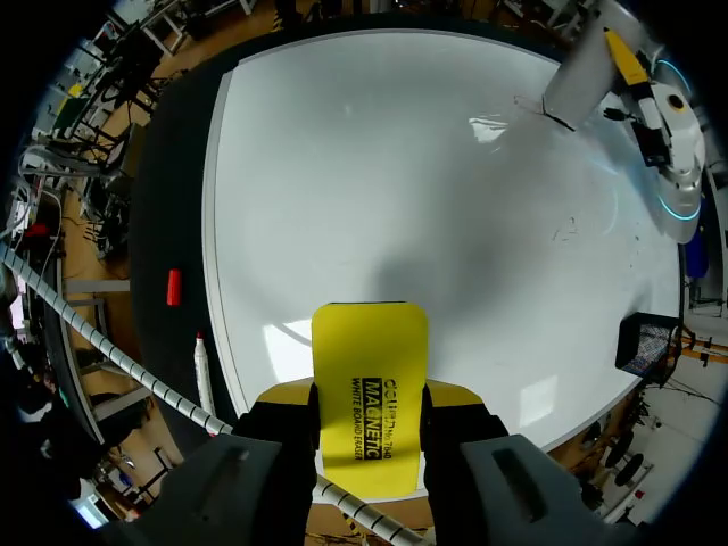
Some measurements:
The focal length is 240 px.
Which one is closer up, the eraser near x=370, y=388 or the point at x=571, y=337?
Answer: The eraser near x=370, y=388
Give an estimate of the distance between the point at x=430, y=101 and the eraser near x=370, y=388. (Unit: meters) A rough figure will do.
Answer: 0.25 m
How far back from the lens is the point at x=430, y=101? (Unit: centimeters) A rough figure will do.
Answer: 19 cm
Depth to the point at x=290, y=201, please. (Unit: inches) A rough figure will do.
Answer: 7 in
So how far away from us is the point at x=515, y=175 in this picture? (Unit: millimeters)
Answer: 187 mm
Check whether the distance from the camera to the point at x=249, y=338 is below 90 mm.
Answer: No
